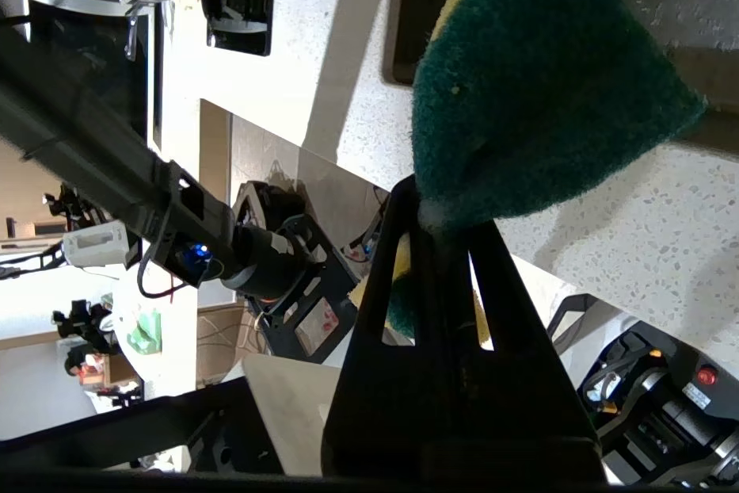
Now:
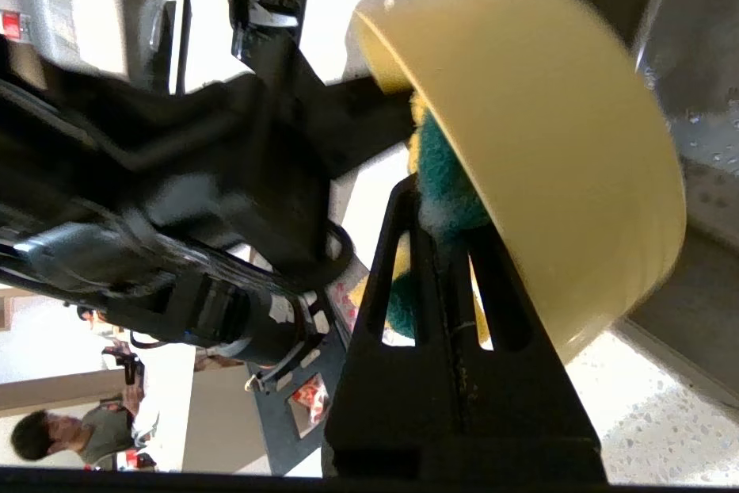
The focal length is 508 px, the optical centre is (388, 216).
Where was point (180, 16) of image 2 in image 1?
[153, 30]
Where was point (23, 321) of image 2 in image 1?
[8, 384]
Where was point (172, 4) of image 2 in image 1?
[143, 19]
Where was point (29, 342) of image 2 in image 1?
[17, 403]
